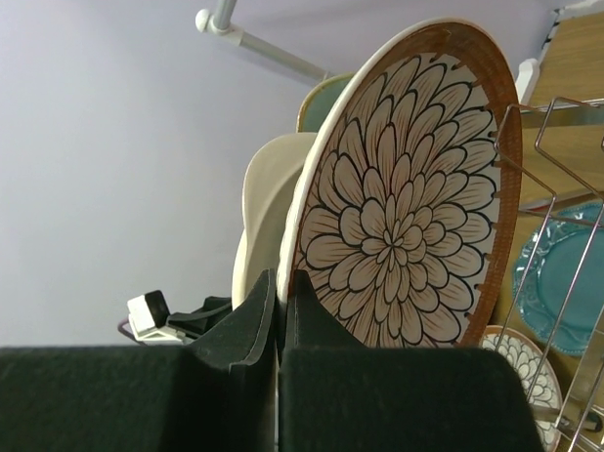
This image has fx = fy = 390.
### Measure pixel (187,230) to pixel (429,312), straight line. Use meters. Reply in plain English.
Going straight from pixel (187,230) to pixel (429,312) covers 0.541 m.

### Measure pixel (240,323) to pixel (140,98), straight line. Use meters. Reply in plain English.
Going straight from pixel (240,323) to pixel (140,98) covers 0.598 m.

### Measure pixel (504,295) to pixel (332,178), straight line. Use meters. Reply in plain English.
Going straight from pixel (504,295) to pixel (332,178) covers 0.592 m.

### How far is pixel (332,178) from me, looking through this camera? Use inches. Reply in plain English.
Pixel (332,178) sits 6.1 in from the camera.

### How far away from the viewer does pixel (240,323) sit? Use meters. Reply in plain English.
From where the picture was taken, pixel (240,323) is about 0.092 m away.

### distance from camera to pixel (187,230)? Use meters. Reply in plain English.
The z-distance from the camera to pixel (187,230) is 0.678 m.

